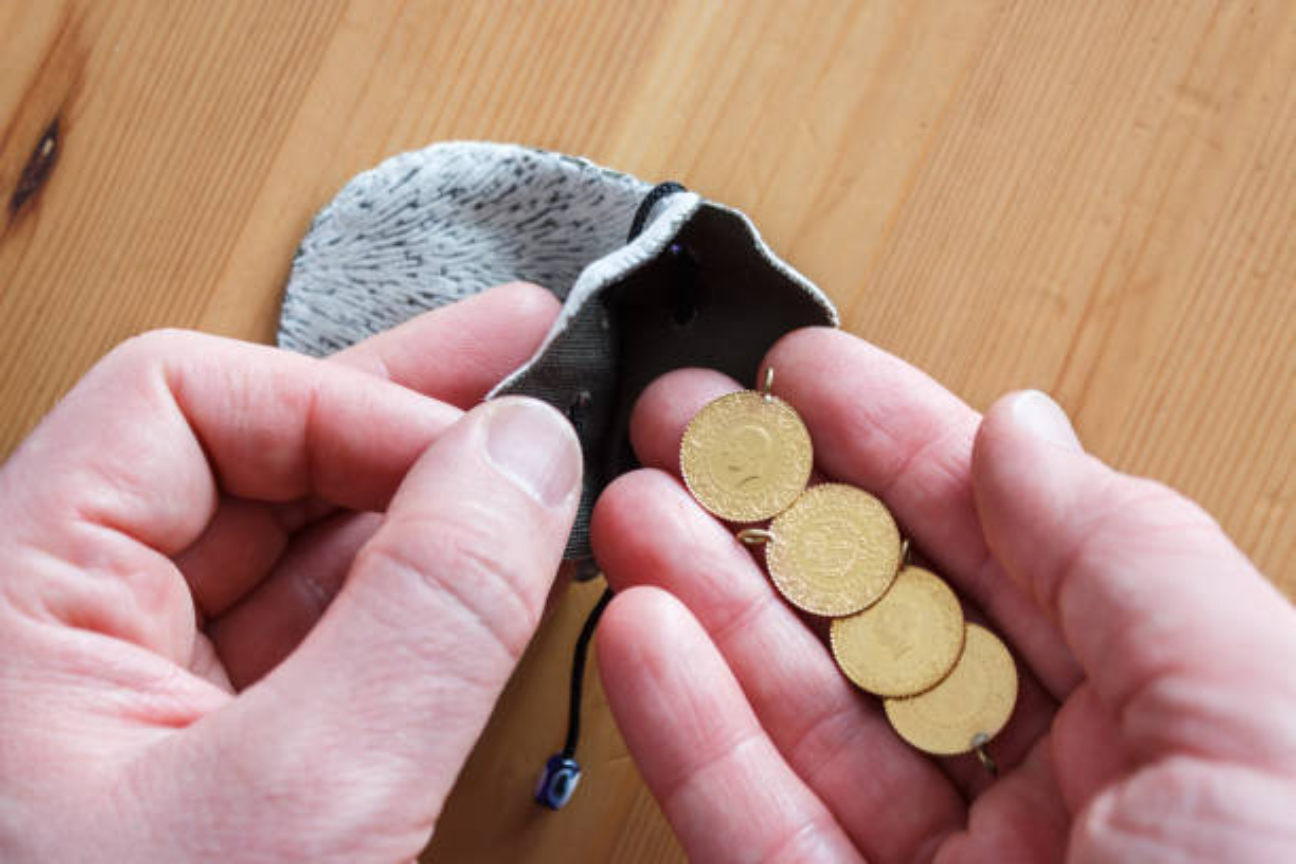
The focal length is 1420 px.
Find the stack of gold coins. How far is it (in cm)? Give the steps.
Position in the image: (850, 574)
Endpoints: (706, 405), (994, 735)
Span in the image = √((994 − 706)² + (735 − 405)²) = 438 px
True span ≈ 5.9 cm
Depth = focal length × true span / span in the image = 1420 × 5.9 / 438 = 19.1 cm
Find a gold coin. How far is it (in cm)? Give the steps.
Position in the image: (833, 549)
Endpoints: (778, 587), (888, 511)
Span in the image = √((888 − 778)² + (587 − 511)²) = 134 px
True span ≈ 1.8 cm
Depth = focal length × true span / span in the image = 1420 × 1.8 / 134 = 19.1 cm
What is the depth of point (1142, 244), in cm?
20.8
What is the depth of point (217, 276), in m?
0.215
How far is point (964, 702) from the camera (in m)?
0.181
